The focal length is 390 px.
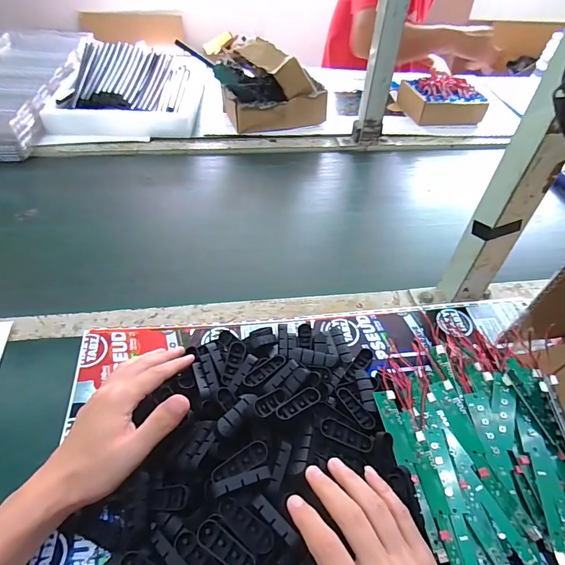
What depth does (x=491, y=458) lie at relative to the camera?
13.66 inches

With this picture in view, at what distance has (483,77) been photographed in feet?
3.597

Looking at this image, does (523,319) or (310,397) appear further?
(523,319)

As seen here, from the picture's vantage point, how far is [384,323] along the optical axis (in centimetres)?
49.0

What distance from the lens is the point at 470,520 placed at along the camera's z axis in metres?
0.324

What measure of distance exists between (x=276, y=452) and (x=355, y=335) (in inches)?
7.33

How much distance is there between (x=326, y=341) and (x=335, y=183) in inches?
20.27

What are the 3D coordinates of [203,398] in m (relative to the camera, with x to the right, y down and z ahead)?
(-0.073, 0.108, 0.364)

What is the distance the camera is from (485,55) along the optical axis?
3.498ft

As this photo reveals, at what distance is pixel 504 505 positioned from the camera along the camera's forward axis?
1.070ft

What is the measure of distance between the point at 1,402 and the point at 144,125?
1.925ft

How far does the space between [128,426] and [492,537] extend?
12.27 inches

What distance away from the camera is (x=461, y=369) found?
412mm

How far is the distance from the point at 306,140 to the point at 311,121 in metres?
0.044

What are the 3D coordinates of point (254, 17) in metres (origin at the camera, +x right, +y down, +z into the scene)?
(-0.172, -1.607, 2.376)

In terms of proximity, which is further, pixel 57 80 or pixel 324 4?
pixel 324 4

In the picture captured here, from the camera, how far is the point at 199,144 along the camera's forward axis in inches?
31.50

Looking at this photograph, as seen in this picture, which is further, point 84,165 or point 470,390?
point 84,165

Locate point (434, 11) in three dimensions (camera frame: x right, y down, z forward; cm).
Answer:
(82.7, -147.1, 213.2)

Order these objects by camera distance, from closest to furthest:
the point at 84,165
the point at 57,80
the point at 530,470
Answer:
the point at 530,470
the point at 84,165
the point at 57,80

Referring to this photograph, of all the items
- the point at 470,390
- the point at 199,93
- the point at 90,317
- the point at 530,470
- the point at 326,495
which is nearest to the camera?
the point at 326,495

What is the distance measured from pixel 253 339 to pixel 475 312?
29.4 centimetres

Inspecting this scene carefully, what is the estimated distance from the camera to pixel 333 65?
1.230 metres
